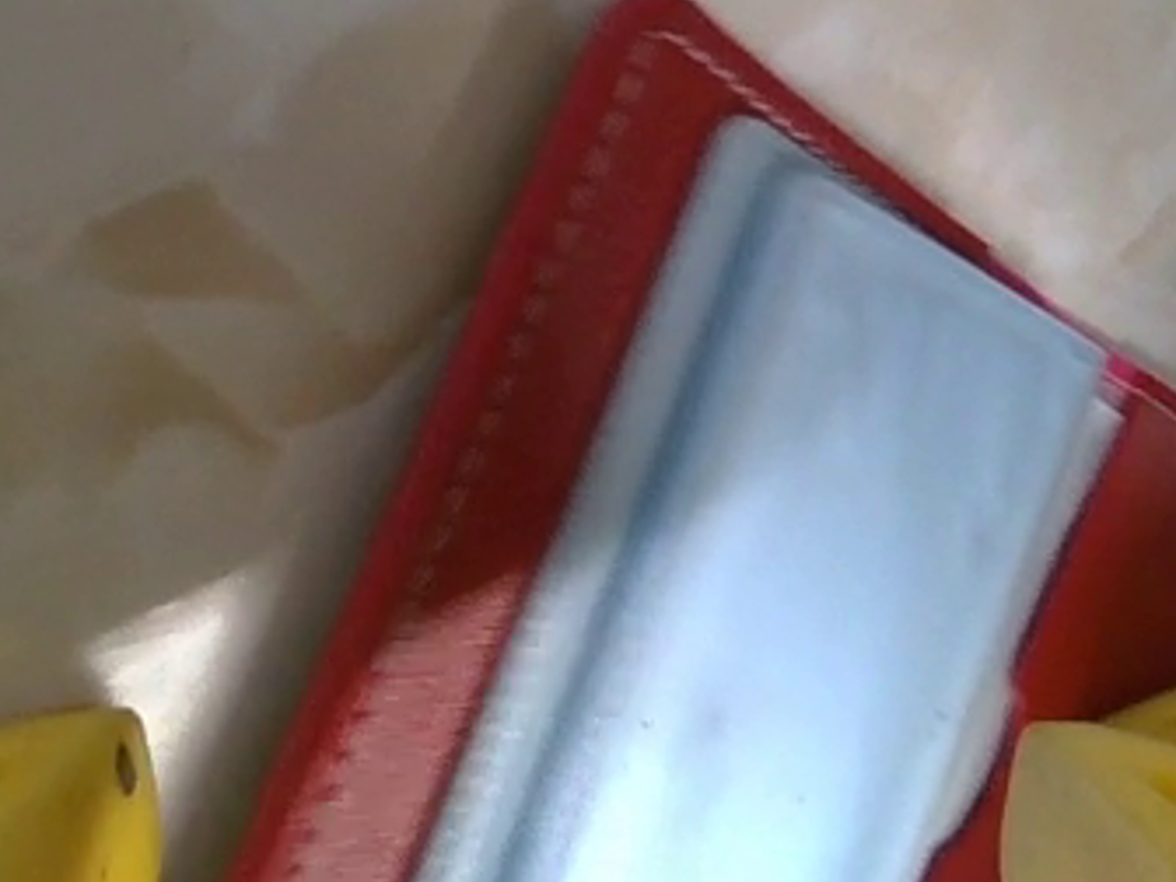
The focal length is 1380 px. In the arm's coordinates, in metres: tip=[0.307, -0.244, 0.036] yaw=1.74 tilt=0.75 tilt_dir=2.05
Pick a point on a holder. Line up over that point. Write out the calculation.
Holder: pixel (806, 586)
Where the gripper would land: (447, 691)
Gap right in the picture: about 0.036 m
Gap up in the picture: about -0.001 m
Picture right, in the arm's axes = (cos(yaw), sin(yaw)) = (cos(1.74), sin(1.74)) = (-0.168, 0.986)
Picture up, in the arm's axes = (-sin(yaw), cos(yaw)) = (-0.986, -0.168)
Move = gap right * picture right + gap up * picture up = 0.036 * (-0.168, 0.986) + (-0.001) * (-0.986, -0.168) = (-0.005, 0.036) m
Goal = tip + move = (0.307, -0.244) + (-0.005, 0.036) = (0.302, -0.208) m
Length of the move = sqrt((-0.005)^2 + 0.036^2) = 0.036 m
Lined up before the move (within 0.02 m)? 0.036 >= 0.02, so no
